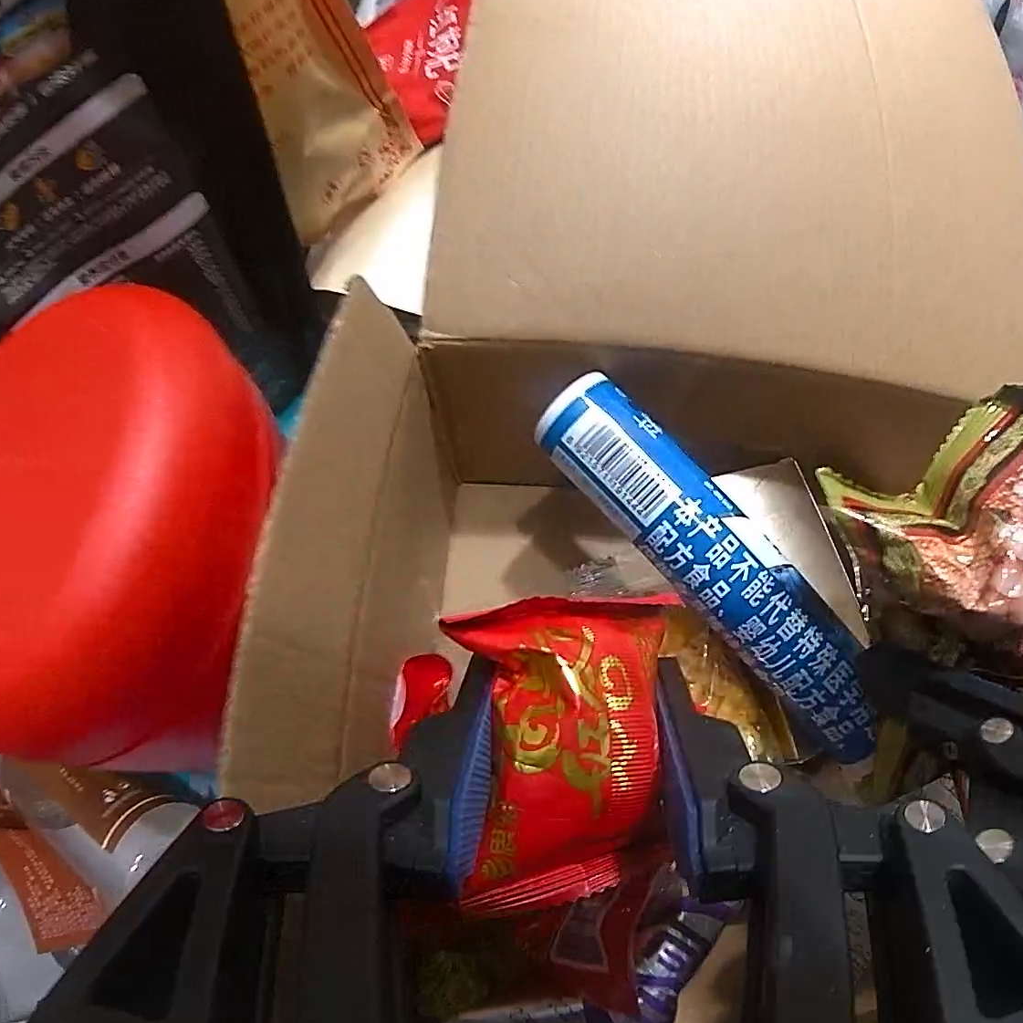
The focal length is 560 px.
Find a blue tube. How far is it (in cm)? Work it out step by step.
Pixel: (698, 566)
Edge pixels: (686, 602), (762, 532)
Size in the image = √((762 − 686)² + (602 − 532)²) = 103 px
True size ≈ 2.7 cm
Depth = focal length × true size / size in the image = 560 × 2.7 / 103 = 14.7 cm
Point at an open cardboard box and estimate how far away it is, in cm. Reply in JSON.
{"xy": [352, 566], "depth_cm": 12.0}
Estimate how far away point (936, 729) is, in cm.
9.0
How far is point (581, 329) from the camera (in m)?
0.147
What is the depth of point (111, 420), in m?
0.066
